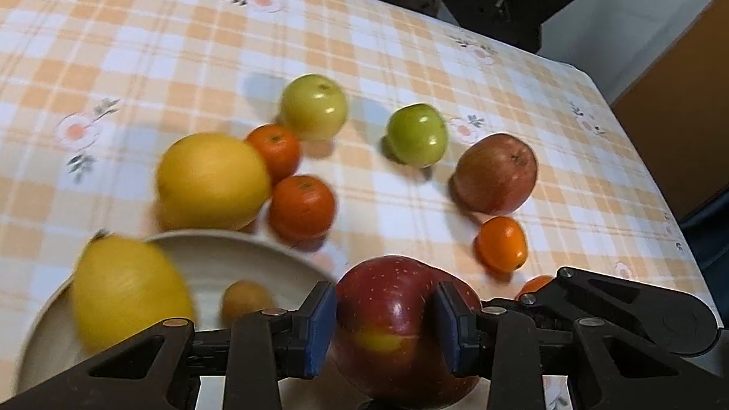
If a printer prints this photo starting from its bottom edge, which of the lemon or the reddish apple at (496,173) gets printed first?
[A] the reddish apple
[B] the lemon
[B]
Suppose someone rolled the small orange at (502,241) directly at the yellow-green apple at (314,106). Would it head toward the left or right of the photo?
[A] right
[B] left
[B]
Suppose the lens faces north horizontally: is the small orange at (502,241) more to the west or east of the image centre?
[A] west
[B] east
[B]
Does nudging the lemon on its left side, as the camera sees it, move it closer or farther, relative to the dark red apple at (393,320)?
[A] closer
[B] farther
[A]
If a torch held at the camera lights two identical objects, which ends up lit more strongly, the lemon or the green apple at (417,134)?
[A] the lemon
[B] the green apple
[A]
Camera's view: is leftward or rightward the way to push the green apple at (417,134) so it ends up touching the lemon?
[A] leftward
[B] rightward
[A]
